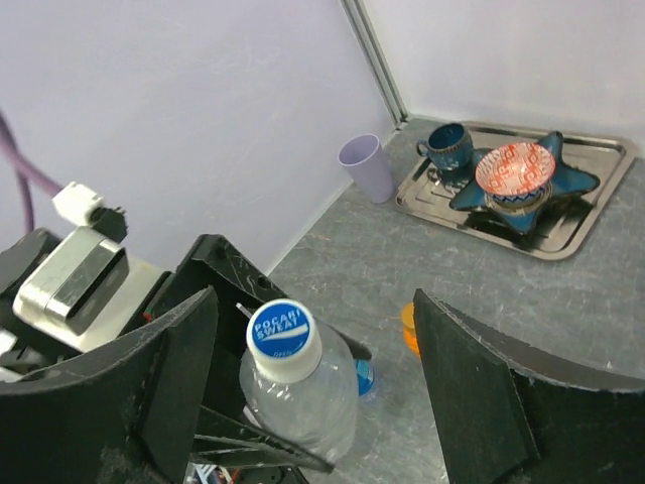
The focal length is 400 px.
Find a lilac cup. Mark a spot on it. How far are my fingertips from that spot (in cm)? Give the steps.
Where the fingertips would meet: at (315, 298), depth: about 14.9 cm
Lilac cup: at (368, 166), depth: about 74.6 cm
Ahead = object depth - fingertip depth = 74.6 - 14.9 = 59.7 cm
Right of the fingertips: about 9.2 cm
Down from the fingertips: about -16.4 cm
Total distance = sqrt(ahead^2 + right^2 + down^2) = sqrt(59.7^2 + 9.2^2 + (-16.4)^2) = 62.6 cm
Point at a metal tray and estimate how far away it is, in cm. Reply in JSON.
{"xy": [595, 161], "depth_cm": 64.0}
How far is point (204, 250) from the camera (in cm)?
23.7
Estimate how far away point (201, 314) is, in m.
0.127
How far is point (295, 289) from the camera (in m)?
0.796
